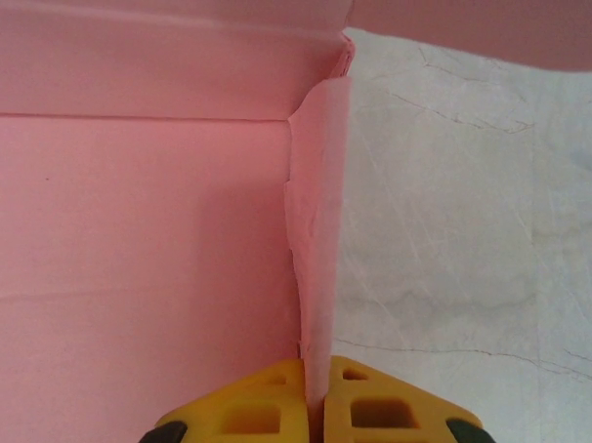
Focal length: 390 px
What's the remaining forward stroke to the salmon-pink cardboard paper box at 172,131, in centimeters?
approximately 3.2 centimeters
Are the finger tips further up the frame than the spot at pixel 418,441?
yes
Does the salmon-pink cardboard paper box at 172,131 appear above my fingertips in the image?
yes
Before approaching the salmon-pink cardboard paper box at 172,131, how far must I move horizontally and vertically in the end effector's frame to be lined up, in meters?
left: 0.036 meters; up: 0.053 meters
